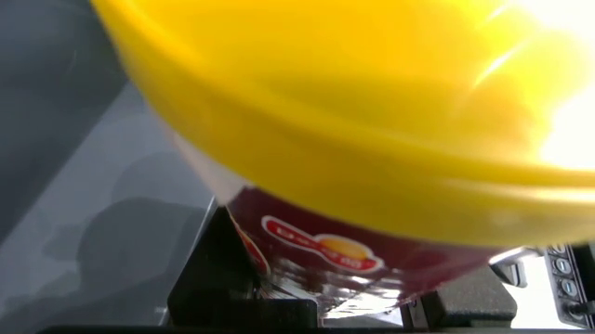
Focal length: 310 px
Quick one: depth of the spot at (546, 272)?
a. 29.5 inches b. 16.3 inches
b

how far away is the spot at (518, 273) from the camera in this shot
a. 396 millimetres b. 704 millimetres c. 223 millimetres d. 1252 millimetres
a

